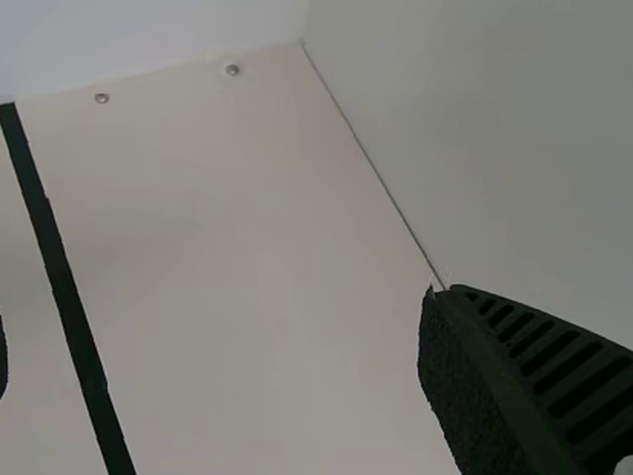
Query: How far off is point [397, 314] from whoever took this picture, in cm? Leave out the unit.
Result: 53.3
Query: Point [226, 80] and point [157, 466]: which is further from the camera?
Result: point [226, 80]
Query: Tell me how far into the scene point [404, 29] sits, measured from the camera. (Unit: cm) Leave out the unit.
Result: 51.7
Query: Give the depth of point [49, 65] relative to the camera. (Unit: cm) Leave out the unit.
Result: 54.0
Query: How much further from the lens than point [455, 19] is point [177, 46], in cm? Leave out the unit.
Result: 13.5
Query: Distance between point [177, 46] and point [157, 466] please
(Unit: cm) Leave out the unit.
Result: 39.7
